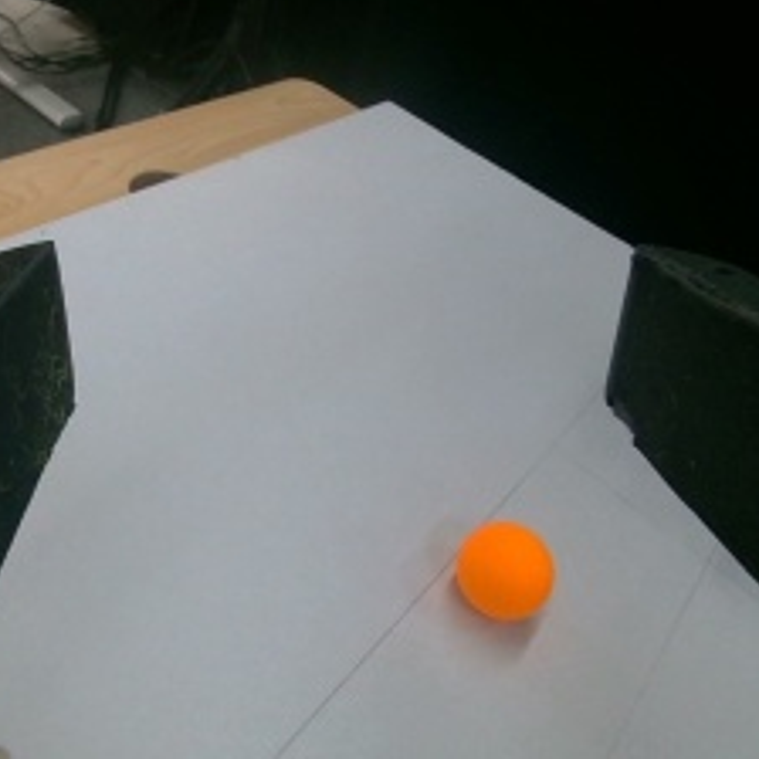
1. What's the minimum gripper opening that fits around the ball at 506,570? Reply in plain English.
Just about 40 mm.
